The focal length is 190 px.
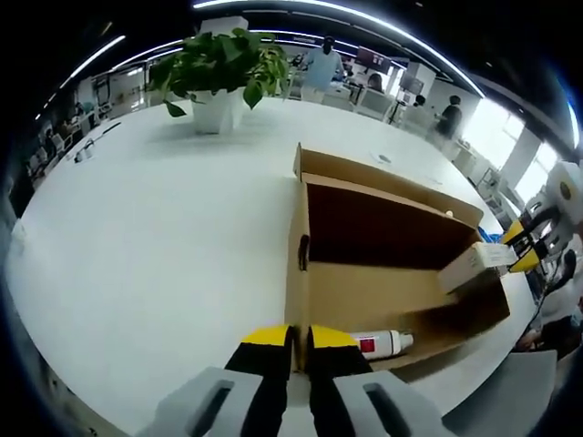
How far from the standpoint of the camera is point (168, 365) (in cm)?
12.3

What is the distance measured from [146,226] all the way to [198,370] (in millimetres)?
209

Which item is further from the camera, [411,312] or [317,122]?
[317,122]

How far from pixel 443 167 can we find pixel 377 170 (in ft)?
2.20

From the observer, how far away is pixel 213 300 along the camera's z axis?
7.04 inches

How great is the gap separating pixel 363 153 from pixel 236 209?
39.9 cm

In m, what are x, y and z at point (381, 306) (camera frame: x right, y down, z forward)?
(0.091, 0.077, 0.193)

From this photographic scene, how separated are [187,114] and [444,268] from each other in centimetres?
88.6

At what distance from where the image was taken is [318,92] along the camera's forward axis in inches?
81.67

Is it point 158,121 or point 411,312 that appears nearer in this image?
point 411,312

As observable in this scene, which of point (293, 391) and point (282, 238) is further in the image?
point (282, 238)

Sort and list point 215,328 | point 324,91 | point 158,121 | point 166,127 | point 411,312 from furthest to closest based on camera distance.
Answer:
1. point 324,91
2. point 158,121
3. point 166,127
4. point 411,312
5. point 215,328

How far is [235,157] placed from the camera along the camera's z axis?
351mm

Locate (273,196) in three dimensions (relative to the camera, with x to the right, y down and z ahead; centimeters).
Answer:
(-4.2, -6.5, 29.5)

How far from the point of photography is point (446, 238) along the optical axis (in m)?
0.22

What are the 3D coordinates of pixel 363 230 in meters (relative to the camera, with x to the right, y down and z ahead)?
(0.072, -0.008, 0.210)

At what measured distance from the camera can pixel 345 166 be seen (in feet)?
1.03

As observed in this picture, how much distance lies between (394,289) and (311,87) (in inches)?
109.04

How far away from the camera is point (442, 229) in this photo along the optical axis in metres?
0.21

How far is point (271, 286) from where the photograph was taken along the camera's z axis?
0.667 feet

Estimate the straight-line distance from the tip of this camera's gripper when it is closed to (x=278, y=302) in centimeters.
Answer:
7.3

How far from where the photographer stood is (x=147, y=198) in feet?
0.81

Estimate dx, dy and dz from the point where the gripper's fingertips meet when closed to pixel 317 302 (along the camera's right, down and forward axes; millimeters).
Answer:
(20, 15, 60)

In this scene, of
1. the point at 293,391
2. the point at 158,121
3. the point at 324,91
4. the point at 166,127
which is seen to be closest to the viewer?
the point at 293,391

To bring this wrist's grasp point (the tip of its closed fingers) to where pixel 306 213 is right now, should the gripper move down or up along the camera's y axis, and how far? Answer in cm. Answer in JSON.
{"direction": "up", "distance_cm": 6.8}

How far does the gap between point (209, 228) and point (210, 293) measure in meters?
0.09

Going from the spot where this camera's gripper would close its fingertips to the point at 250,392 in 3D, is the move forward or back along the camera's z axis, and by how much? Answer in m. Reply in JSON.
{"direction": "back", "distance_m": 0.076}
